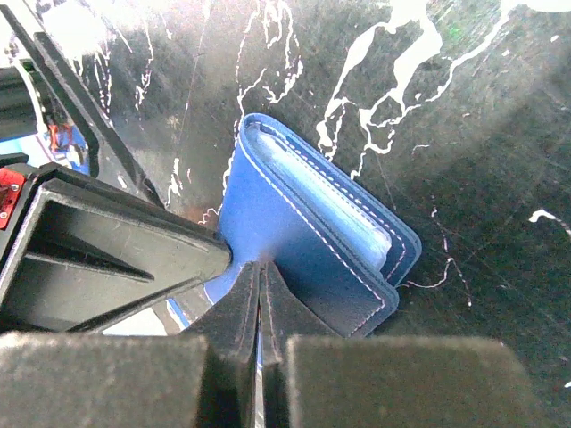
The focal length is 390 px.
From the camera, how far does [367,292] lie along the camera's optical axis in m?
0.12

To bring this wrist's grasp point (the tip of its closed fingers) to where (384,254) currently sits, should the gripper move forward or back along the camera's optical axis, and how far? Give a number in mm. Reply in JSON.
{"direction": "back", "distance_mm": 30}

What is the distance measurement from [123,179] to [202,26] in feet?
0.59

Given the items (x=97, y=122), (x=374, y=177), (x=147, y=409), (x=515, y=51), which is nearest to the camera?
(x=147, y=409)

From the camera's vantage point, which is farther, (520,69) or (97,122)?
(97,122)

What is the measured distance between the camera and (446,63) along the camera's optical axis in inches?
3.51

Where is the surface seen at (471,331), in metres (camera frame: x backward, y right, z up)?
(-0.111, 0.052, -0.033)

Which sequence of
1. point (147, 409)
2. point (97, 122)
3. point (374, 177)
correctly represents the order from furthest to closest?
point (97, 122)
point (374, 177)
point (147, 409)

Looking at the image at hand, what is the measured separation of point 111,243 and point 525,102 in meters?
0.13

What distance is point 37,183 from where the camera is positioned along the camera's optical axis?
0.423 feet

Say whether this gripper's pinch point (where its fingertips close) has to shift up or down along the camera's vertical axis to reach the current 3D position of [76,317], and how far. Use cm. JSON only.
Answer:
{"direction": "down", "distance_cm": 2.0}

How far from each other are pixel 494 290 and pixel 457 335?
2.1cm

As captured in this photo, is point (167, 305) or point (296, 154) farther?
point (167, 305)

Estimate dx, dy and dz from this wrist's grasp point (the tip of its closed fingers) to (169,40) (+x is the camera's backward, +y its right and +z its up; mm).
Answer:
(-20, -42, 97)

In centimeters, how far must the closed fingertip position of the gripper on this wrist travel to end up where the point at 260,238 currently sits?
1.1

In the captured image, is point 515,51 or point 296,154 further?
point 296,154

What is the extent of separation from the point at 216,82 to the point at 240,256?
0.07 metres

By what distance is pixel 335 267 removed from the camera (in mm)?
126

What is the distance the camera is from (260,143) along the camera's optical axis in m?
0.14

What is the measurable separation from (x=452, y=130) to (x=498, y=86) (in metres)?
0.01

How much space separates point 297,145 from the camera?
0.13 meters

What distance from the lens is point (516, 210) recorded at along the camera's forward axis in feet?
0.30

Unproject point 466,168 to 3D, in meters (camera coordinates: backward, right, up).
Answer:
(-0.095, 0.043, 0.011)

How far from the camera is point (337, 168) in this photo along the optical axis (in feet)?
0.41

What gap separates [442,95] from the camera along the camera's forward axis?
93 millimetres

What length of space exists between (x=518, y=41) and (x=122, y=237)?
133mm

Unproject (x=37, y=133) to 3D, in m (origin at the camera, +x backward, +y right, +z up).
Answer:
(-0.345, -0.230, 0.075)
